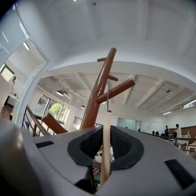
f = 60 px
Query: What's the z-distance of the coat rack near <96, 95> from the camera?
Result: 0.5 feet
Query: the camera and the surface at <142, 109> more than 7 feet apart? Yes or no?
Result: Yes
Query: For the surface at <124, 103> and the surface at <70, 84>, which is farther from the camera?
Result: The surface at <124, 103>
Query: What's the z-distance of the surface at <68, 77> from the camera?
Result: 12.2 feet
Query: camera to the surface at <124, 123> distance pls
Result: 17.9 feet
Query: Find the distance between the surface at <107, 62> and the camera.
Result: 0.7 feet
Query: Determine whether the surface at <93, 69> is positioned at a distance of less than 2 feet from the camera. Yes or no?
Result: No
